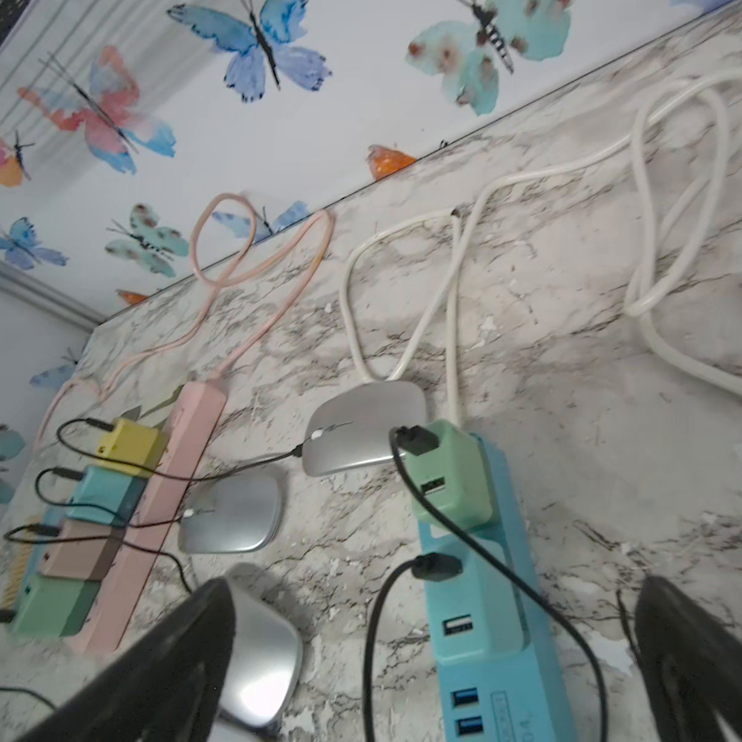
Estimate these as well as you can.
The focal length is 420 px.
Tell me the horizontal and vertical moves to align the end effector with the blue power strip at (517, 684).
Answer:
right: 38 millimeters / down: 95 millimeters
How far would the fingers have to move in a straight line to touch the pink power strip at (196, 424)?
Answer:
385 millimeters
How much more forward travel do the fingers need to be level with the blue power strip at (517, 684)?
Answer:
35 millimeters
